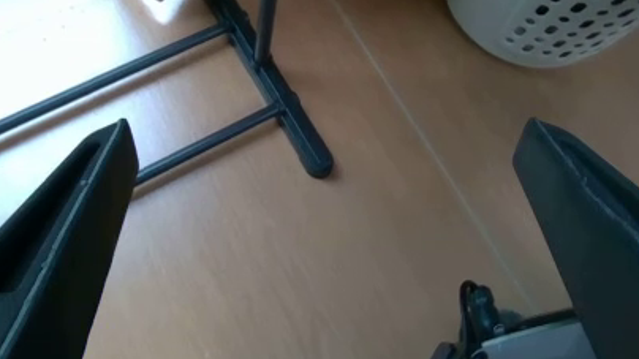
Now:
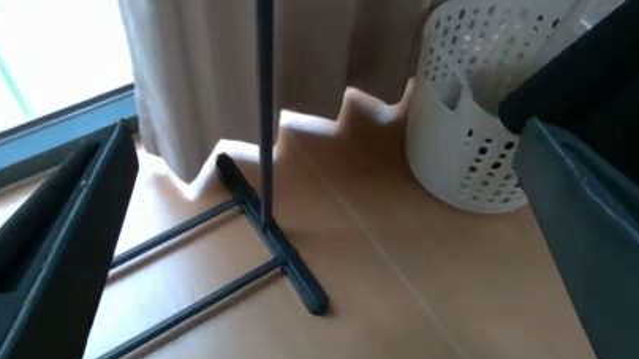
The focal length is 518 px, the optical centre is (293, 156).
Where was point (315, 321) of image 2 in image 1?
[315, 185]
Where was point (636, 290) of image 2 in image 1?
on the gripper
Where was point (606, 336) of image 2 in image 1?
on the gripper
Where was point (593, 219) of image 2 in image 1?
on the gripper
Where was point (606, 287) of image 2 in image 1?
on the gripper
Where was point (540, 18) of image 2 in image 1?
out of view
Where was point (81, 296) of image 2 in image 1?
on the gripper
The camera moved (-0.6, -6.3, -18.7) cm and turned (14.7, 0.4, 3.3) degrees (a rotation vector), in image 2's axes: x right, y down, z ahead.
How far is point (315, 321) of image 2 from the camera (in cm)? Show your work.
In image 1: (315, 185)
Lens distortion: small
Corrected for the turn = (315, 185) rotated by (-14.7, -0.4, -3.3) degrees = (318, 322)
Shift in x = 318 - 315 = 3 px, too small to triangulate
Depth by eye ≈ 87.4 cm
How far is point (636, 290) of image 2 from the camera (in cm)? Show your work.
In image 1: it moves with the camera, so can't triangulate
Depth by eye ≈ 13.6 cm
